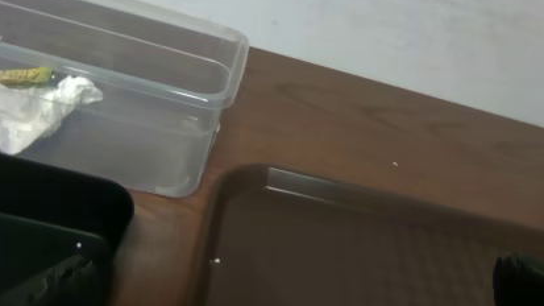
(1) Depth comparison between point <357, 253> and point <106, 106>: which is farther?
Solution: Point <357, 253> is the more distant one.
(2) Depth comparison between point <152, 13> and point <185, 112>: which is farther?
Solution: Point <152, 13> is the more distant one.
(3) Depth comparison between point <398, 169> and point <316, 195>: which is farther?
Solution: Point <398, 169> is the more distant one.
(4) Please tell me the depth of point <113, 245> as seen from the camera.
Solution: 28.6 cm, roughly.
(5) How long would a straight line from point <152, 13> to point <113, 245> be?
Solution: 20.5 cm or so.
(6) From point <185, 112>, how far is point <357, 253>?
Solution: Somewhere around 17.2 cm.
